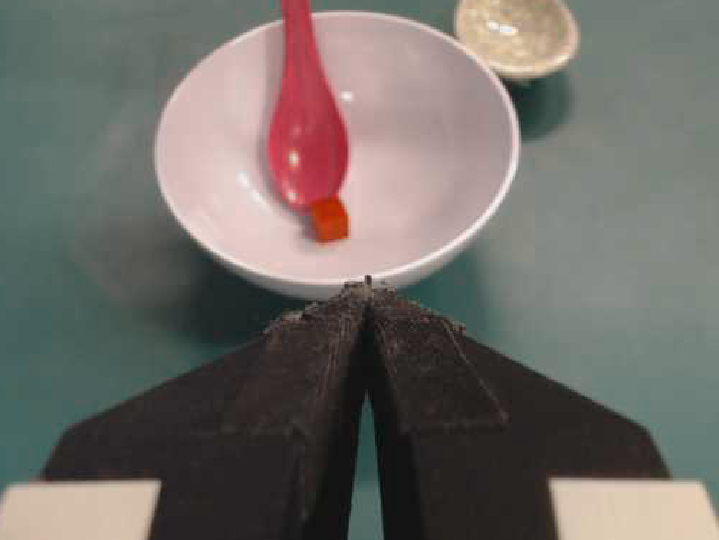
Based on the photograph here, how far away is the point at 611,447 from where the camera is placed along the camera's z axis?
6.9 cm

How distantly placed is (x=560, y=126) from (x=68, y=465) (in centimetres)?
44.2

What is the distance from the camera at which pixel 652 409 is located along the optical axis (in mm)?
365

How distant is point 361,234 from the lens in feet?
1.404

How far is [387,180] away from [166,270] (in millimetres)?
115

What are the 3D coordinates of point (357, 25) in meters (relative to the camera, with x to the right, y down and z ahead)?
(-0.001, -0.123, 0.463)

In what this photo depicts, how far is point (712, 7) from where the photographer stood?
54.4 cm

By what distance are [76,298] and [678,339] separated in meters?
0.263

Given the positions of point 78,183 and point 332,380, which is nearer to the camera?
point 332,380

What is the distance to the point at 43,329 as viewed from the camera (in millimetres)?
397

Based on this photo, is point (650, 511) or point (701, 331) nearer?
point (650, 511)

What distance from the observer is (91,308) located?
40.5cm

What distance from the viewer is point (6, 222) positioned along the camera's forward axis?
1.438ft

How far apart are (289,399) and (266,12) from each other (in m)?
0.491

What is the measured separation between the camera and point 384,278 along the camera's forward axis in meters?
0.356

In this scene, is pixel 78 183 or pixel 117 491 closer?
pixel 117 491

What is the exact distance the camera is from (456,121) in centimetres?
44.4

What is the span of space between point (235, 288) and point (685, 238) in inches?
8.26

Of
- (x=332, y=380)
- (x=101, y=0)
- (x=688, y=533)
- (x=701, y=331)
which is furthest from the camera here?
(x=101, y=0)

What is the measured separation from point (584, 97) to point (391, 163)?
4.73 inches

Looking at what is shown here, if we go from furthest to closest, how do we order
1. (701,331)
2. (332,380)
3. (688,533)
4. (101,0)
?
(101,0) → (701,331) → (332,380) → (688,533)

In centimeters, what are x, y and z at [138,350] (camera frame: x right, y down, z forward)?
(-9.5, 3.4, 39.1)

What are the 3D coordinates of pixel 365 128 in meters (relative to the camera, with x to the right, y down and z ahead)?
(0.003, -0.072, 0.467)
